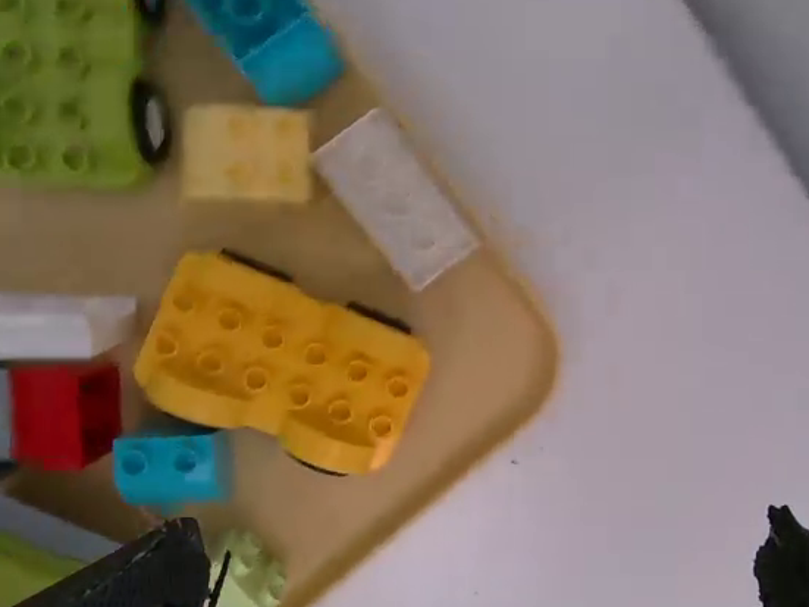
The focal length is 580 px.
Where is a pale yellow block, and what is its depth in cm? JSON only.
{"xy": [247, 153], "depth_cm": 20.3}
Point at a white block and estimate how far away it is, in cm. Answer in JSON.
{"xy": [397, 199], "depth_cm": 22.2}
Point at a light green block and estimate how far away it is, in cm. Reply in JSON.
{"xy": [247, 591], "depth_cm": 20.8}
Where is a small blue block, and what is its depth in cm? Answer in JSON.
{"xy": [173, 468], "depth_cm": 19.4}
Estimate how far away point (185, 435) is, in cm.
19.9
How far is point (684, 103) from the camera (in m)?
0.255
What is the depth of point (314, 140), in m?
0.223
